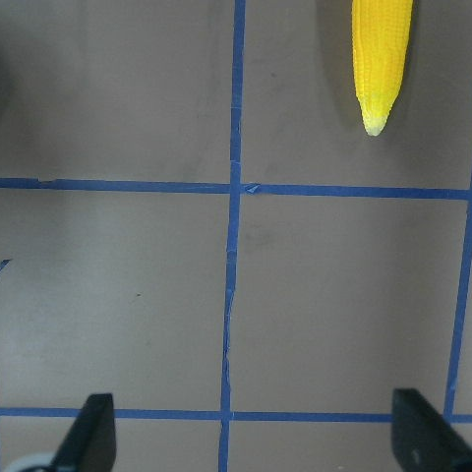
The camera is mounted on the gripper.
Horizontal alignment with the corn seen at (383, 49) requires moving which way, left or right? right
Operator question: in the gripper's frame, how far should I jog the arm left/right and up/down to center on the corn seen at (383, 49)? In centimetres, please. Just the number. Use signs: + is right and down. [12.9, -19.6]
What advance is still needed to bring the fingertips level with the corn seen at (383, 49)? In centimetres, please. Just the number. 24.5
